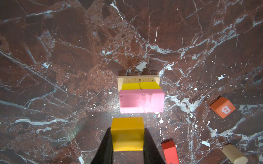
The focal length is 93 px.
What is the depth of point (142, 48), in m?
0.16
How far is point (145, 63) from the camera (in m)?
0.17
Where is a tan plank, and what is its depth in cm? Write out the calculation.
Position in the image: (138, 78)
Edges: (117, 83), (159, 80)
Size in the image = √((159 - 117)² + (83 - 80)²) = 42 px
True size ≈ 7.5 cm
Depth = focal length × true size / size in the image = 93 × 7.5 / 42 = 16.6 cm
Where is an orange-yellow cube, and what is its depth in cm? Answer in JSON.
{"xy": [127, 133], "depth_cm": 8.3}
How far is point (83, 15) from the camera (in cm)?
14.7
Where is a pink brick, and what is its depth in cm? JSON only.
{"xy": [141, 101], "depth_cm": 12.4}
